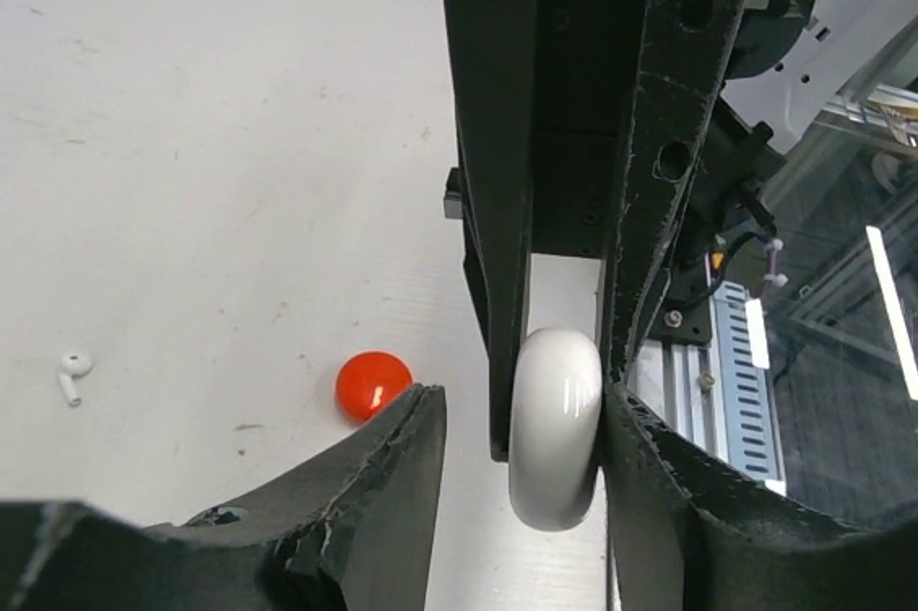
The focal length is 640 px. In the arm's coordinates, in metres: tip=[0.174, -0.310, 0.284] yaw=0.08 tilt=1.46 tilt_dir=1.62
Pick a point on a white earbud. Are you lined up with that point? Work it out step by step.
White earbud: pixel (77, 364)
Spot straight below the gripper: (520, 398)
Gap right in the image ≈ -0.221 m
Gap up in the image ≈ 0.118 m
Image right, in the arm's axes = (cos(yaw), sin(yaw)) = (cos(0.08), sin(0.08)) = (0.997, 0.080)
Image up, in the arm's axes = (-sin(yaw), cos(yaw)) = (-0.080, 0.997)
Move = gap right × image right + gap up × image up = -0.221 × (0.997, 0.080) + 0.118 × (-0.080, 0.997) = (-0.230, 0.100) m
Target = tip + move = (0.174, -0.310) + (-0.230, 0.100) = (-0.056, -0.210) m
Length of the move = √((-0.230)² + 0.100²) = 0.251 m
Lined up (within 0.02 m)? 0.251 ≥ 0.02, so no
